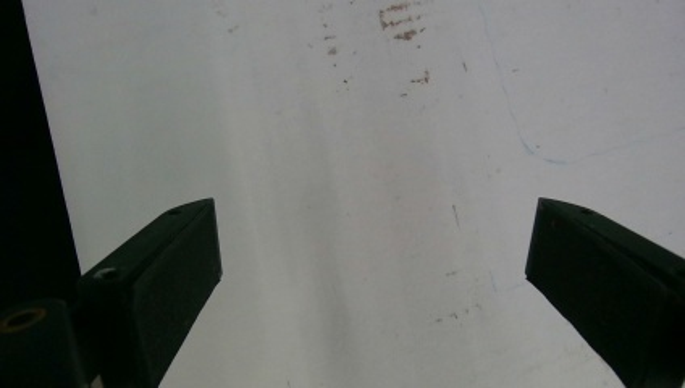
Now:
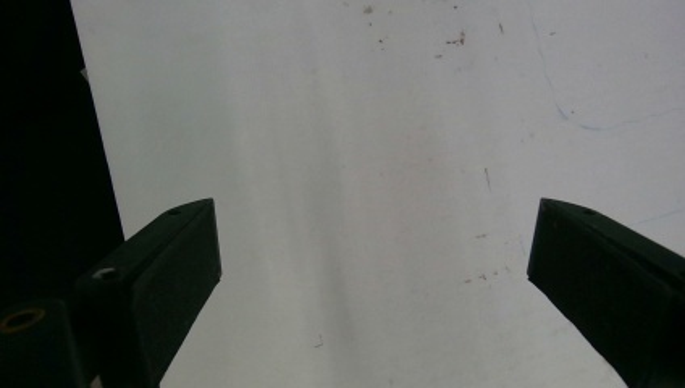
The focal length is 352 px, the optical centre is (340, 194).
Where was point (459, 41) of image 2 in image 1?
[424, 79]
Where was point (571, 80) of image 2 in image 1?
[535, 115]
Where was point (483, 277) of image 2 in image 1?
[454, 315]
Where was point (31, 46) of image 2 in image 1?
out of view
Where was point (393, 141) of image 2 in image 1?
[359, 180]
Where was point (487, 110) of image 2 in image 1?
[453, 147]
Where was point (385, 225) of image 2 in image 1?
[353, 265]
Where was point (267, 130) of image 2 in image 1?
[232, 172]
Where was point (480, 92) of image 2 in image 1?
[446, 130]
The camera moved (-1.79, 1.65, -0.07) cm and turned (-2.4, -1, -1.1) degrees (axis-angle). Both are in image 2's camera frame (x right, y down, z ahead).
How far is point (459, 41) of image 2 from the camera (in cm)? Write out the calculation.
Match in image 1: (424, 79)
Lens distortion: small
Without the rotation = (424, 79) rotated by (2.4, 1, 1.1) degrees = (434, 64)
Parallax in x = 434 - 459 = -25 px
Pixels from centre = 434 - 340 = 94 px
Depth = (focal length × move right - pixels from centre × move ahead) / parallax = (352 × (-1.79) - 94 × (-0.07)) / (-25) = (-630.08 - (-6.58)) / (-25) = -623.5 / (-25) = 24.9 cm
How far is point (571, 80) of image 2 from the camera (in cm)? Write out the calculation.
Match in image 1: (535, 115)
Lens distortion: small
Without the rotation = (535, 115) rotated by (2.4, 1, 1.1) degrees = (547, 102)
Parallax in x = 547 - 571 = -24 px
Pixels from centre = 547 - 340 = 207 px
Depth = (focal length × move right - pixels from centre × move ahead) / parallax = (352 × (-1.79) - 207 × (-0.07)) / (-24) = (-630.08 - (-14.49)) / (-24) = -615.59 / (-24) = 25.6 cm
